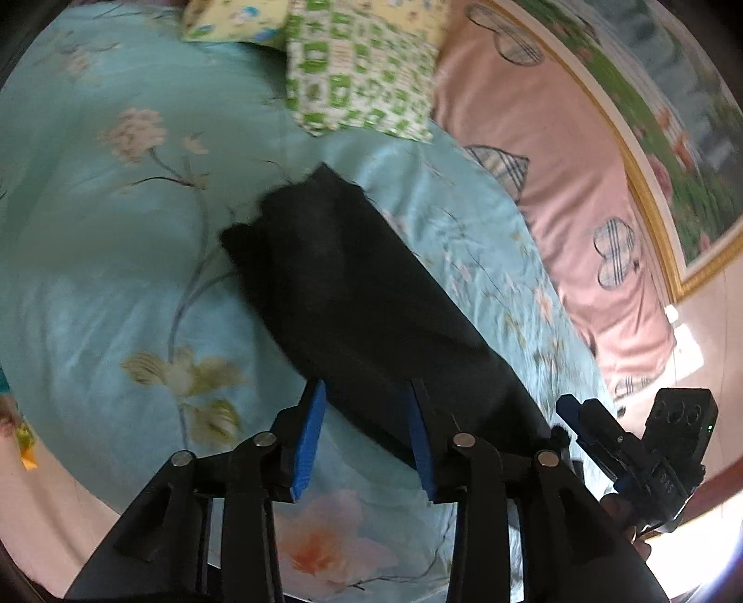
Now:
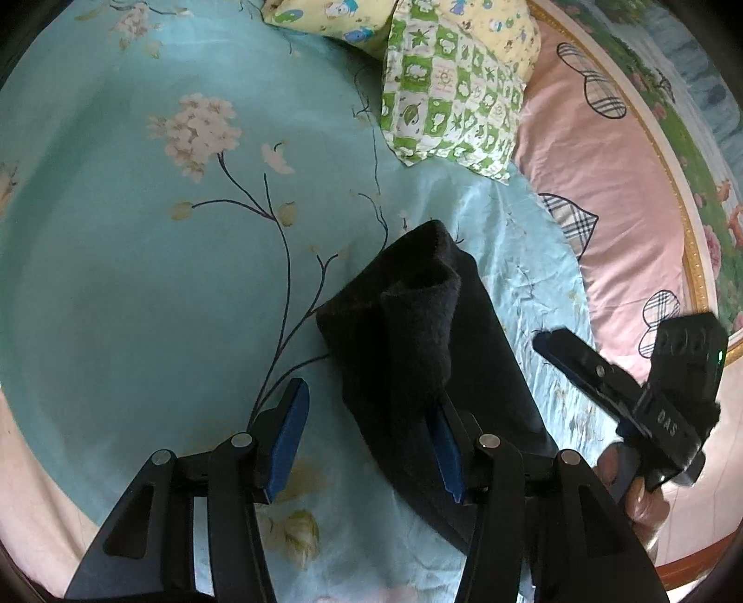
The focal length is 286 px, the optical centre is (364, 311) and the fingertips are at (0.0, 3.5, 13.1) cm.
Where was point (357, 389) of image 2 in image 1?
[259, 292]
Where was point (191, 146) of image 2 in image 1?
[130, 147]
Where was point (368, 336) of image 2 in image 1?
[257, 244]
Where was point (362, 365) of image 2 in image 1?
[258, 270]
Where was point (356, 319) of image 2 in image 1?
[246, 233]
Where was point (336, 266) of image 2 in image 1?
[244, 212]
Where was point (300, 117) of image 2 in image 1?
[215, 112]
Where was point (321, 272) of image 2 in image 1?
[230, 217]
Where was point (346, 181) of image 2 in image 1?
[255, 153]
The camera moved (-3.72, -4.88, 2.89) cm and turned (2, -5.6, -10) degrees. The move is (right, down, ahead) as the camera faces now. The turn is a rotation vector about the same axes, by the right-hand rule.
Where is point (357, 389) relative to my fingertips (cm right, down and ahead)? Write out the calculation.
In image 1: (259, 292)
Lens distortion: small
Corrected for the turn = (259, 292) rotated by (-2, 5.6, 10) degrees = (294, 287)
Parallax in y = 287 - 389 = -102 px
Pixels from centre = 287 - 311 = -24 px
Depth = (focal length * move down - pixels from centre * move ahead) / parallax = (286 * (-4.88) - (-24) * 2.89) / (-102) = (-1395.68 - (-69.36)) / (-102) = -1326.32 / (-102) = 13.0 cm
Right of the camera = (x - centre x) * depth / focal length = (357 - 364) * 13.0 / 286 = -0.3 cm
Down from the camera = (y - centre y) * depth / focal length = (389 - 311) * 13.0 / 286 = 3.5 cm
Offset = (right, down, depth) - fingertips = (-0.3, 3.5, 13.0) - (0.0, 3.5, 13.1) = (-0.3, 0.0, -0.1) cm
Between the fingers? yes
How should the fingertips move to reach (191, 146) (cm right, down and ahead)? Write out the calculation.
In image 1: (130, 147)
Lens distortion: too large to triangulate
Depth by eye ≈ 11.3 cm
Right of the camera ≈ -9.3 cm
Down from the camera ≈ -8.8 cm
Offset = (right, down, depth) - fingertips = (-9.3, -8.8, 11.3) - (0.0, 3.5, 13.1) = (-9.3, -12.3, -1.8) cm
Between the fingers? no
